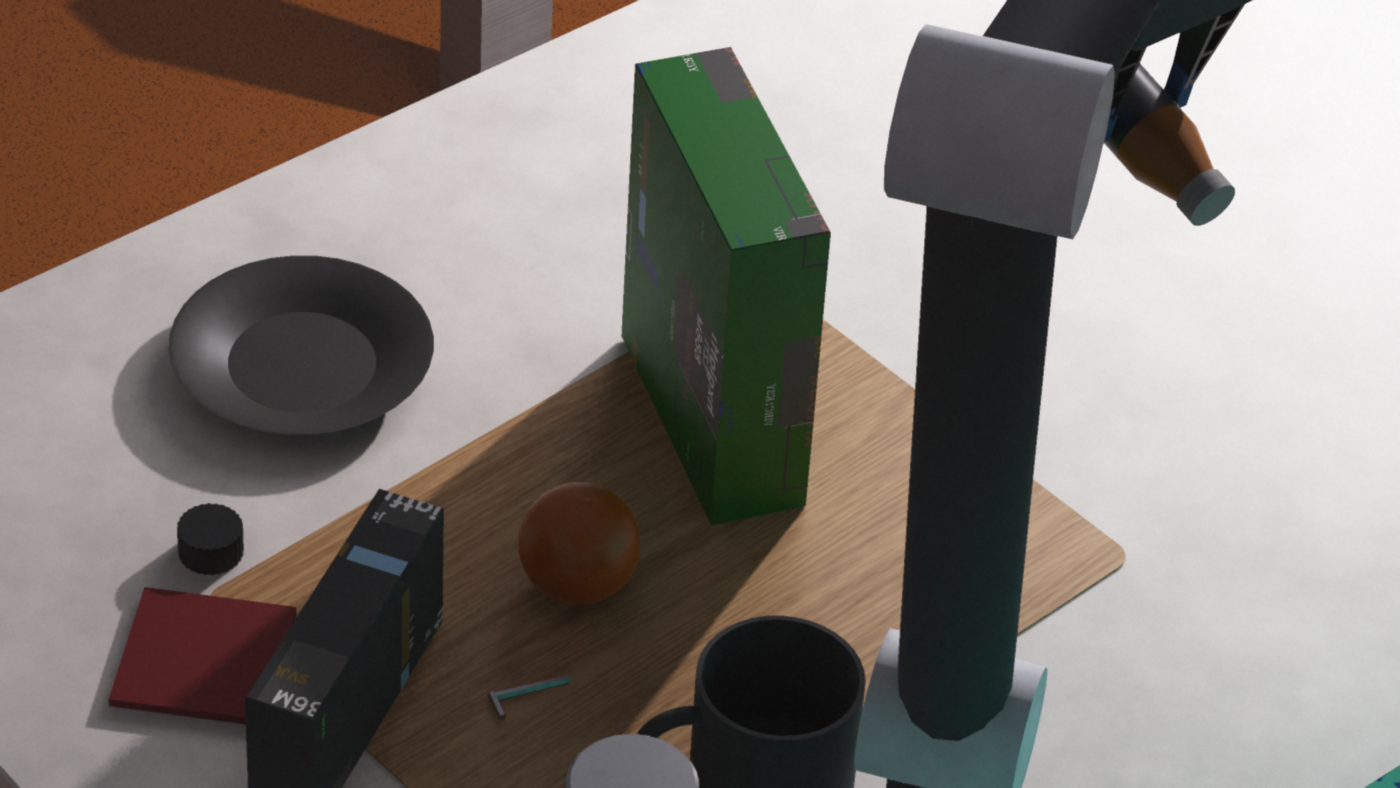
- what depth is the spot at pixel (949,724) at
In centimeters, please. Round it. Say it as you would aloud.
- two hundred eleven centimetres
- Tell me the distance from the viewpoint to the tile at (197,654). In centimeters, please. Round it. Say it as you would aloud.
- two hundred thirty-four centimetres
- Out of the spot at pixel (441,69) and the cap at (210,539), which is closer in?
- the cap at (210,539)
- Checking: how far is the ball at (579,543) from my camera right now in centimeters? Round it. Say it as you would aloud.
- two hundred thirty-four centimetres
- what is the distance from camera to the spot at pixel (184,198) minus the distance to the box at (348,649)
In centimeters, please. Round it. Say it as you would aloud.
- one hundred sixty centimetres
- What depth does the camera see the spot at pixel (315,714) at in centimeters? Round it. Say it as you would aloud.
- two hundred twenty centimetres
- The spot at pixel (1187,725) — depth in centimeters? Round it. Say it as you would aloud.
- two hundred thirty-five centimetres
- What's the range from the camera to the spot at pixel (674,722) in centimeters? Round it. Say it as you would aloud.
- two hundred twenty-four centimetres
